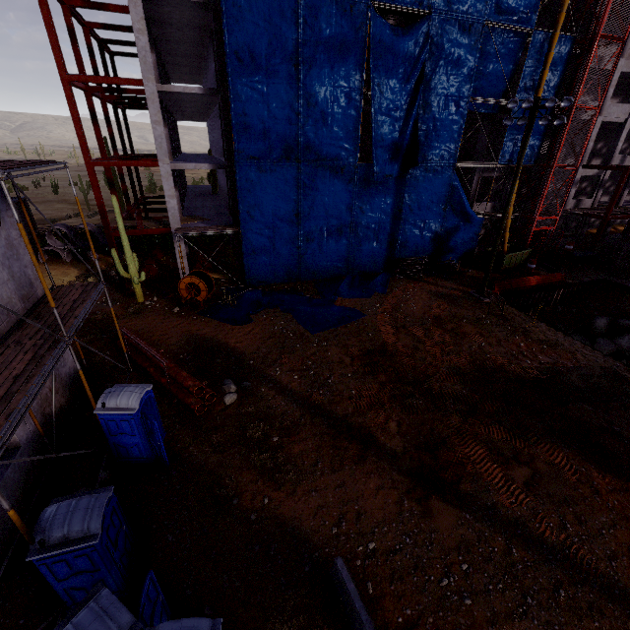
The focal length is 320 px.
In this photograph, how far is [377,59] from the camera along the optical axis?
1839cm

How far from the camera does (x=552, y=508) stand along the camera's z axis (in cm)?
895

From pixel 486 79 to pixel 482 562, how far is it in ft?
90.0

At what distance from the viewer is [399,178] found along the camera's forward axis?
2239 cm

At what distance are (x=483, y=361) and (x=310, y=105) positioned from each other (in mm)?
17190

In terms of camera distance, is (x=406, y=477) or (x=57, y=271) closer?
(x=406, y=477)

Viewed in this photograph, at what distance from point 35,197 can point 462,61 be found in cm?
8558

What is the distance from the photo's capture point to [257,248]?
70.2 feet

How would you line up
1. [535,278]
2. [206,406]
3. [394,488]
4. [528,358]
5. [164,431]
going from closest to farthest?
[394,488] < [164,431] < [206,406] < [528,358] < [535,278]

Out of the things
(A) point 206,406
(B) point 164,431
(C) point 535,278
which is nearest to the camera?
(B) point 164,431

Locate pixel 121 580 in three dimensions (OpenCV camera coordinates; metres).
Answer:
(-4.20, 5.75, 6.83)

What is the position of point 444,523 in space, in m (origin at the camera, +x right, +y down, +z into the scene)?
(3.50, 5.63, 8.52)

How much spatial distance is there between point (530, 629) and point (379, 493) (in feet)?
13.0

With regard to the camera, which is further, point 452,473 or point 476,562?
point 452,473

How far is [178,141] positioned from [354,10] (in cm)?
2513

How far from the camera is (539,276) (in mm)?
23703

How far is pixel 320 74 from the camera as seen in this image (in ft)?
59.1

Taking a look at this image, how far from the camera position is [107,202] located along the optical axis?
67312 mm

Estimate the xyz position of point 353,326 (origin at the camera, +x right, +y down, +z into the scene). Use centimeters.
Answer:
(220, 64, 1781)

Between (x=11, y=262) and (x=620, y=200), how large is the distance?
160 ft

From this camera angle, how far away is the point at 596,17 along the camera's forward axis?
2119 cm

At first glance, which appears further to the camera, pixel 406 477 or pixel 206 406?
pixel 206 406

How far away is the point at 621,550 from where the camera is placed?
8.02 metres
